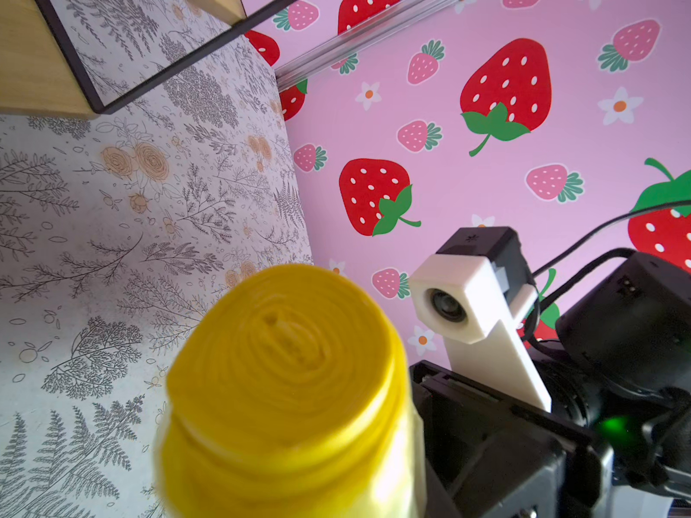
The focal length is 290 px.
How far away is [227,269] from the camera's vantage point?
0.388 metres

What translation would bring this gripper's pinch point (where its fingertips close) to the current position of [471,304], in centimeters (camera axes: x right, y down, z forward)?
(5.0, -3.6, 2.0)

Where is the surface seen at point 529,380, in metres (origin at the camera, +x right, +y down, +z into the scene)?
(0.078, 0.048, 0.122)

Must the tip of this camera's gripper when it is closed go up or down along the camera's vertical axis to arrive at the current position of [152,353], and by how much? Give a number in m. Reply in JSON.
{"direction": "down", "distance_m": 0.030}

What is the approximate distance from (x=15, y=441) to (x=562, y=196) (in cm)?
76.0

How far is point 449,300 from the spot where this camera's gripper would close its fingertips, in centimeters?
6.7

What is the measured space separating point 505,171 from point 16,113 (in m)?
0.682

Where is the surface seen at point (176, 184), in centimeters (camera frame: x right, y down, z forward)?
(-20.0, -8.2, 34.3)

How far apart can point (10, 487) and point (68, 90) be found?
11.09 inches

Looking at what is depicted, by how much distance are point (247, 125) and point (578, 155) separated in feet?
2.013

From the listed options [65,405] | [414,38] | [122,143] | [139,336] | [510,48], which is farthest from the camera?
[414,38]

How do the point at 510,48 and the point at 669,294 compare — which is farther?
the point at 510,48

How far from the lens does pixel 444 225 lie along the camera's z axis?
2.051ft

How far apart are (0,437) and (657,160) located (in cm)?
87.0

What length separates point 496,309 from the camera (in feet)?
0.385

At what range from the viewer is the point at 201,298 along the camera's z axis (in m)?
0.335

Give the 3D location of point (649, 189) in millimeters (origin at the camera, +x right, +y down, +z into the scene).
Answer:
(534, -114, 518)

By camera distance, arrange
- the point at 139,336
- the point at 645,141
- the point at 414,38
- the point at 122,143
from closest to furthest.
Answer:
the point at 139,336
the point at 122,143
the point at 645,141
the point at 414,38

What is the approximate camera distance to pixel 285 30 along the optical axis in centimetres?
62.7

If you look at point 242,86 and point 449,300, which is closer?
point 449,300

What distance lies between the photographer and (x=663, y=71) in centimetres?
51.7

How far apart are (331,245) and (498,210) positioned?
1.207 feet

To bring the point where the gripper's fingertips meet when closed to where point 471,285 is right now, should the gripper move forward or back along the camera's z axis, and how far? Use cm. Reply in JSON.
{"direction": "forward", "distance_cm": 2.1}

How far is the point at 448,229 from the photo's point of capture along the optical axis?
2.042 ft

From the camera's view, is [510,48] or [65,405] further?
[510,48]

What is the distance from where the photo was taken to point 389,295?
2.163 feet

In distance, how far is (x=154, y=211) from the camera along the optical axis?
307 mm
